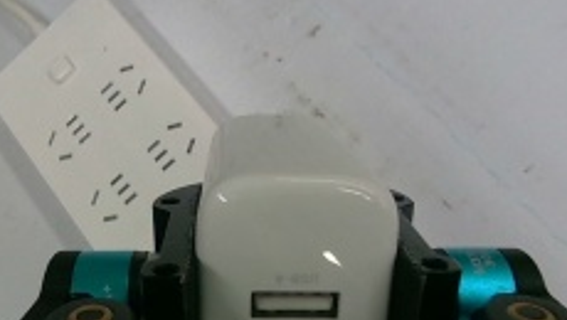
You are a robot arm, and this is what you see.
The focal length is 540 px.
### distance from camera to the spot at pixel <479, 304>, in m? Answer in JSON.
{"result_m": 0.085}

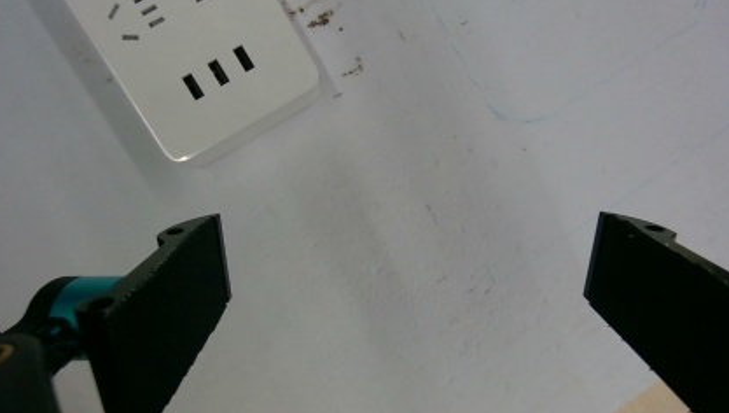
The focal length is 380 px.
### distance from camera to the spot at pixel <710, 13>, in m? Answer in JSON.
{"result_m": 0.237}

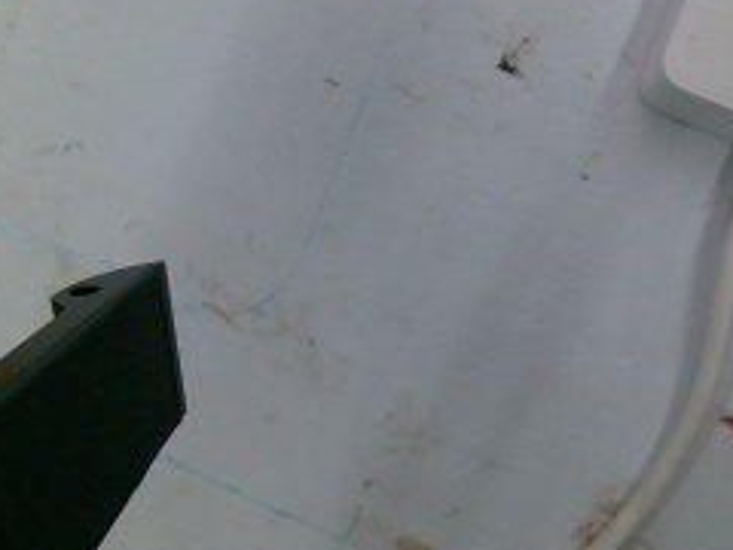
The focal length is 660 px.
### distance from camera to the spot at pixel <432, 218>, in m? Answer in JSON.
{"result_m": 0.216}

